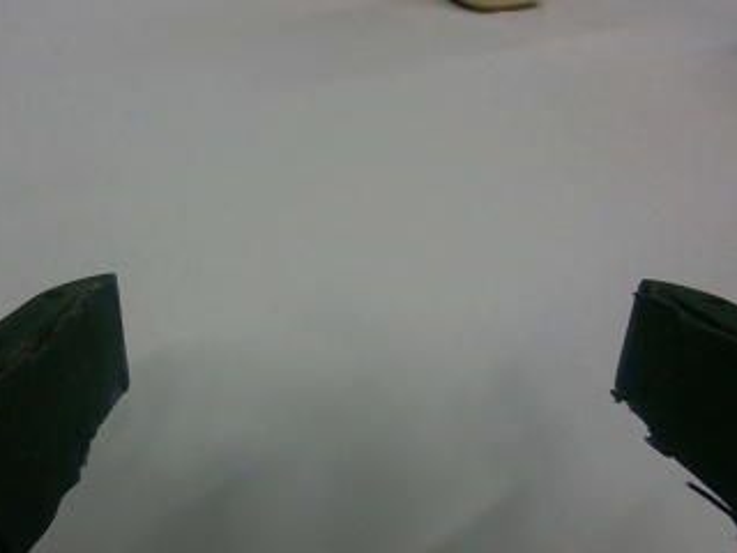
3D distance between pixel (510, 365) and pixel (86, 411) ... 12 cm
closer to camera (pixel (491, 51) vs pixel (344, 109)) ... pixel (344, 109)
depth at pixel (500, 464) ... 13 cm
